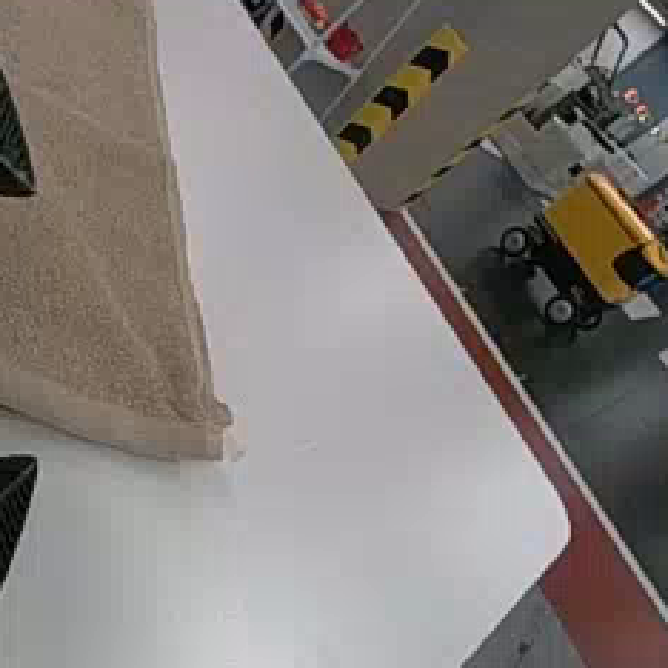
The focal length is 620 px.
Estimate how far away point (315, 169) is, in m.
0.565
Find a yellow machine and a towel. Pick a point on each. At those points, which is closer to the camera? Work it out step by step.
Yellow machine: at (589, 244), depth ≈ 368.8 cm
Towel: at (18, 309), depth ≈ 25.2 cm
Comparison: 25.2 < 368.8
Closer to the camera: towel
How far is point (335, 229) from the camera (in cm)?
52.0
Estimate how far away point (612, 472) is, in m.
3.070
